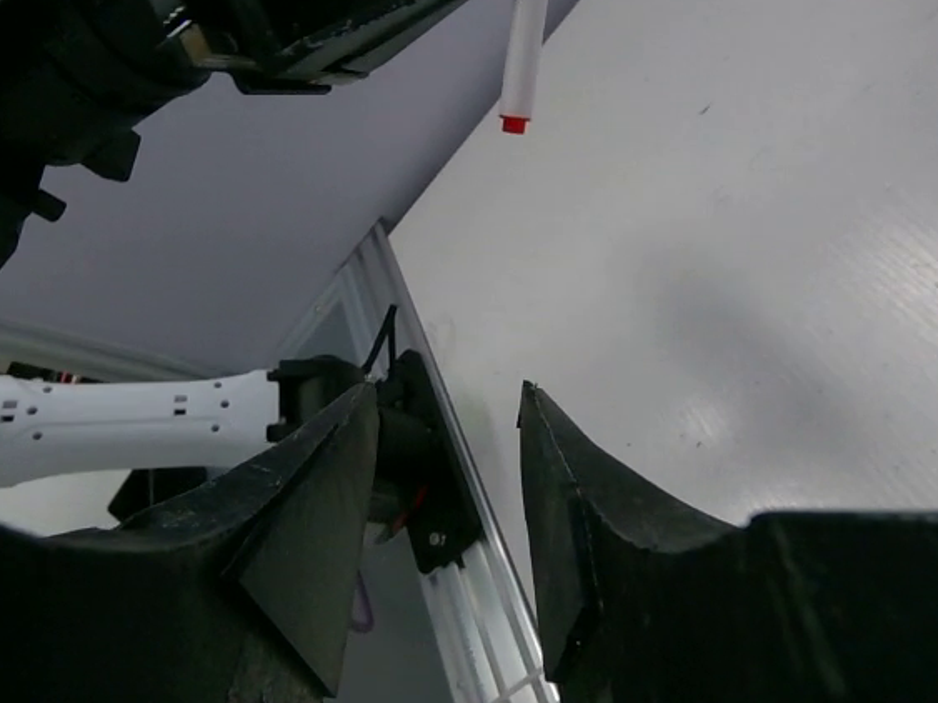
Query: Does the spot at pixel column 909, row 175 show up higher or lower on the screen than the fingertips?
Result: higher
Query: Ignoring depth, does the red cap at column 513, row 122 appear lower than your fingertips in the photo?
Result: no
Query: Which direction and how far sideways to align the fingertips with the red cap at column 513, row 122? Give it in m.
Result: 0.017 metres right
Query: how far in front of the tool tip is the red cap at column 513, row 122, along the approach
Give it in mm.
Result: 84 millimetres
